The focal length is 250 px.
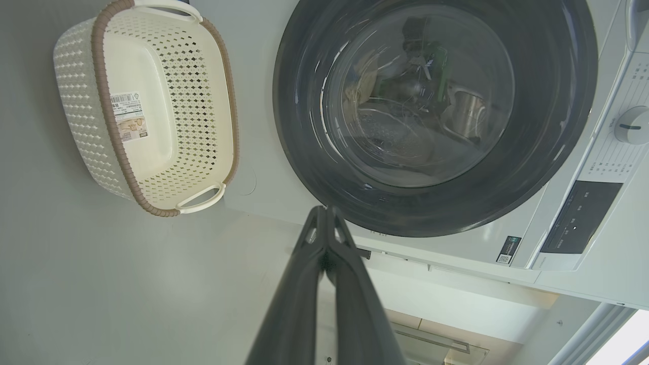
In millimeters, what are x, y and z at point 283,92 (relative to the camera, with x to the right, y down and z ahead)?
(-74, -152, 443)

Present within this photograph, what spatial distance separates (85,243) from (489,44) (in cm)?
70.8

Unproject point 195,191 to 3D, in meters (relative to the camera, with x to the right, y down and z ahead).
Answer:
(-0.245, 0.027, 0.468)

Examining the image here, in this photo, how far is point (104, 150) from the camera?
284 mm

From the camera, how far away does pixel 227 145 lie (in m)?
0.489

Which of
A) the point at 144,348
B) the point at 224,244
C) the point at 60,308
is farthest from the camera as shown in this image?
the point at 224,244

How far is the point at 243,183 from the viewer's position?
22.61 inches

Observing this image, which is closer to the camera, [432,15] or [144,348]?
[432,15]

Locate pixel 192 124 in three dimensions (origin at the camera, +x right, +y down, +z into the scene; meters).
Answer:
(-0.260, -0.103, 0.486)

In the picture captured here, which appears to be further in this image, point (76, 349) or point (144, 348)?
point (144, 348)

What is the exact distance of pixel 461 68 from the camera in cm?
40.2

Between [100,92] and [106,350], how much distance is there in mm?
476

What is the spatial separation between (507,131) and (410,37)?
0.217 metres

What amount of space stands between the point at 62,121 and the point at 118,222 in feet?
0.642

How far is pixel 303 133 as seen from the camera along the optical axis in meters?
0.478

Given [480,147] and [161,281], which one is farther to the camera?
[161,281]

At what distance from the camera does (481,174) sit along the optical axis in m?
0.423

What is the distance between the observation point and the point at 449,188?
45.3cm

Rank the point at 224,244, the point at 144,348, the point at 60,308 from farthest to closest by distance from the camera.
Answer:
the point at 224,244 > the point at 144,348 > the point at 60,308

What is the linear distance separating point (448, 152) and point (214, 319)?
31.99 inches

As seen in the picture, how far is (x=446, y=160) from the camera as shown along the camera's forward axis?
45.4 cm

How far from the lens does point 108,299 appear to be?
0.434 metres

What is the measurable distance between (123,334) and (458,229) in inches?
26.46
